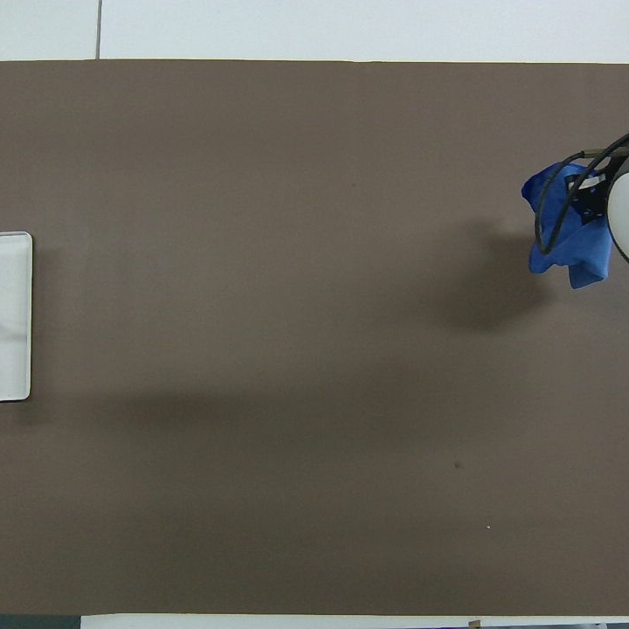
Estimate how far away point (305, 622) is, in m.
0.81
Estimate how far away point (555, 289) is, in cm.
85.9
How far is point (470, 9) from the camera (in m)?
0.91
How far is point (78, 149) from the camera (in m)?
0.88
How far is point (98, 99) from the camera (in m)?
0.89
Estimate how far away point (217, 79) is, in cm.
89.1
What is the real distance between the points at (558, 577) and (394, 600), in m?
0.23
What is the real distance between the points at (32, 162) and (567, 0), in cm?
84.0
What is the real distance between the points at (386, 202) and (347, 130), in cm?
12.4
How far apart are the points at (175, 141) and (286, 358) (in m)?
0.36
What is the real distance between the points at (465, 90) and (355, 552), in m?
0.68
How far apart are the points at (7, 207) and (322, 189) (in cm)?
46.3
